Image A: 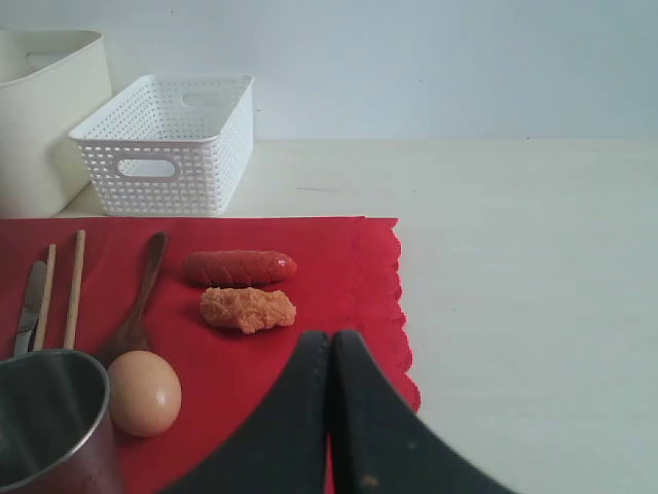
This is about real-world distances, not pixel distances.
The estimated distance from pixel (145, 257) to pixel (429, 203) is 0.29 m.
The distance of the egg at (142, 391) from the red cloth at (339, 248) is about 0.21 m.
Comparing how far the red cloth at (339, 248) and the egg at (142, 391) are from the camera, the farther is the red cloth.
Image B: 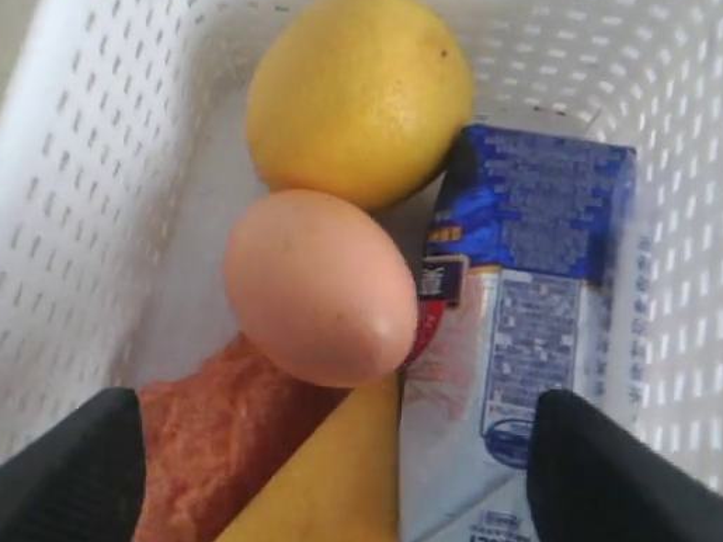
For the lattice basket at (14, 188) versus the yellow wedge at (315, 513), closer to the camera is the lattice basket.
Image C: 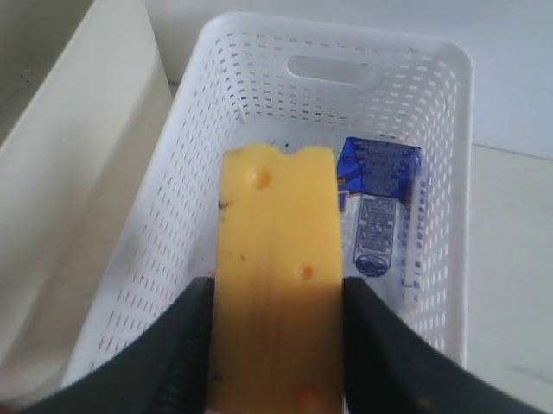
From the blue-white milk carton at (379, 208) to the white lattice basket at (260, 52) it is 0.12 m.
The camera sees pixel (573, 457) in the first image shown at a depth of 0.30 m.
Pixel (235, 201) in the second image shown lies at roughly 0.21 m from the camera.
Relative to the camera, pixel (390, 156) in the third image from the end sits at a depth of 0.64 m.
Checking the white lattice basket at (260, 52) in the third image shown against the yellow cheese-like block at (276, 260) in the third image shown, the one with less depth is the yellow cheese-like block.
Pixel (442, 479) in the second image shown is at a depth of 0.16 m.
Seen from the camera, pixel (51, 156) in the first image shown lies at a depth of 0.50 m.
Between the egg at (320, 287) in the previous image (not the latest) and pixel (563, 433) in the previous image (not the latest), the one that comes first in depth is pixel (563, 433) in the previous image (not the latest).
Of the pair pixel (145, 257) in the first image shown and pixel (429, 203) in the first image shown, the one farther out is pixel (429, 203) in the first image shown.
